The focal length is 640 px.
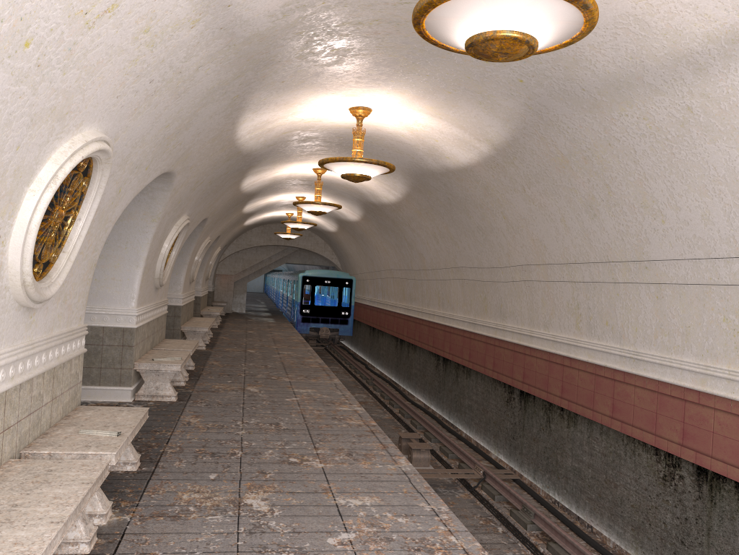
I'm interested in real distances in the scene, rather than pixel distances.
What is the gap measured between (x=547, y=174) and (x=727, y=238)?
2487 millimetres

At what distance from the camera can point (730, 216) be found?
5.24 m

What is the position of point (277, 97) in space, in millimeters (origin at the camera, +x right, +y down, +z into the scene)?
(-1024, -1995, 7120)

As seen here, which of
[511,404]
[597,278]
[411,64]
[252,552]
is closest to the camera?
[252,552]

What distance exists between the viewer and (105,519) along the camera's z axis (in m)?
4.39

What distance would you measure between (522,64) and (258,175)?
24.3 ft

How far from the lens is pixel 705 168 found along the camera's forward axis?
5230mm

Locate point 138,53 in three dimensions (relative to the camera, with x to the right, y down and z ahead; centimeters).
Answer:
(-139, -134, 384)

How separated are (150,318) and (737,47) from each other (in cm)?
826

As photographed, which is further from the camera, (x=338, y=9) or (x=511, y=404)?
(x=511, y=404)

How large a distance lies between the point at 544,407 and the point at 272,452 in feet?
14.4

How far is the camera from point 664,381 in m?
6.40

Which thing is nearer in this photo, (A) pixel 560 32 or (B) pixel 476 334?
(A) pixel 560 32

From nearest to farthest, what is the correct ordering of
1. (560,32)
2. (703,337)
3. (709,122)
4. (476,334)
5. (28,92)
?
(28,92) < (560,32) < (709,122) < (703,337) < (476,334)

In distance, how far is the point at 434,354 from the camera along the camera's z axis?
14.5 metres

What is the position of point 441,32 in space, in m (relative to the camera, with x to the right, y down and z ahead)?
(0.40, -1.37, 3.58)

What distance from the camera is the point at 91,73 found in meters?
3.51

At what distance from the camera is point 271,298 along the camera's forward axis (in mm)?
48074

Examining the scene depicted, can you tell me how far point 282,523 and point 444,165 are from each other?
638 cm

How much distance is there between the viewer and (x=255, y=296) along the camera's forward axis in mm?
51474

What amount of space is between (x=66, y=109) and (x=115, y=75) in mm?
438

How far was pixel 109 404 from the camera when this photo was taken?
26.9ft

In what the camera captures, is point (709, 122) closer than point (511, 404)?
Yes
